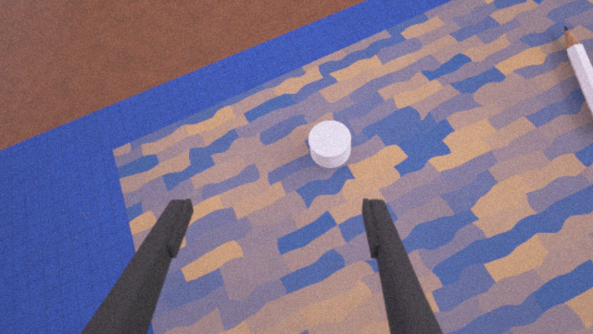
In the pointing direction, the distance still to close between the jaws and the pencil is 6 inches.
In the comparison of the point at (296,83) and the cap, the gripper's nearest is the cap.
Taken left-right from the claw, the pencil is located 8 inches to the right.
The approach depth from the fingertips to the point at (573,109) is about 5 inches.
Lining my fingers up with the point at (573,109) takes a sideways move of 8 inches to the right.
